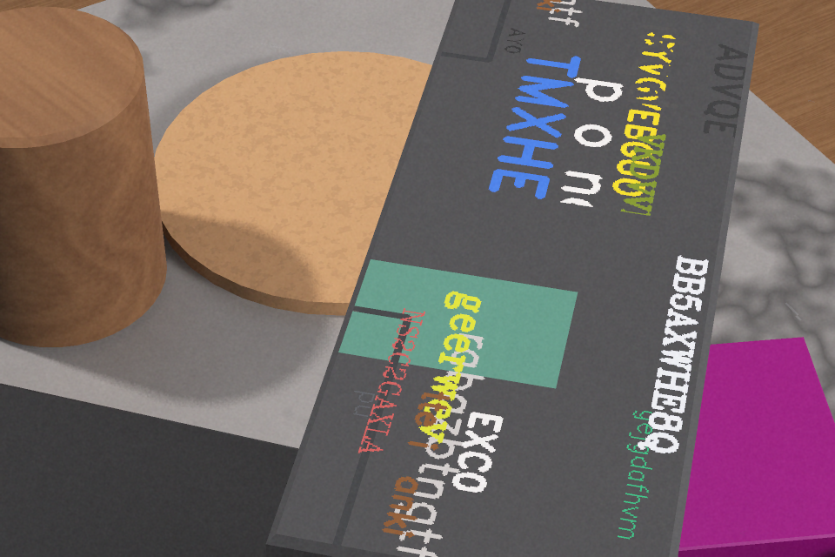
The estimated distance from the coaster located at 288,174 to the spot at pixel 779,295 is 12.0cm.
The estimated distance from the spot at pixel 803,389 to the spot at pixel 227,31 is 20.0cm.
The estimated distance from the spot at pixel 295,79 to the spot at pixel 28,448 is 13.9cm.
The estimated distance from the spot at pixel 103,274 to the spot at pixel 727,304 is 14.0cm.
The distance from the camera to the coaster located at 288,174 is 45.9cm.
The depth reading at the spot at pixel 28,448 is 38.6cm.
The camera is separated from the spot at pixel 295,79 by 48.5cm.
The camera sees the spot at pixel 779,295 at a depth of 43.6cm.
